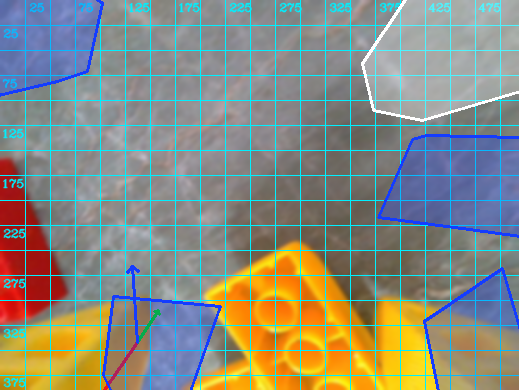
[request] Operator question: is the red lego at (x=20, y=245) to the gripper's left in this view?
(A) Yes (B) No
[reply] (A)
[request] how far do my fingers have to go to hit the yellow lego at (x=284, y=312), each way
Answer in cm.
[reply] right 0.6 centimetres, down 0.2 centimetres, forward 0.1 centimetres
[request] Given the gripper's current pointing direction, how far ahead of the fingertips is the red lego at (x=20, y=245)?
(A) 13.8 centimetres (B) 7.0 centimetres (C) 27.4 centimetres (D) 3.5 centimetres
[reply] (D)
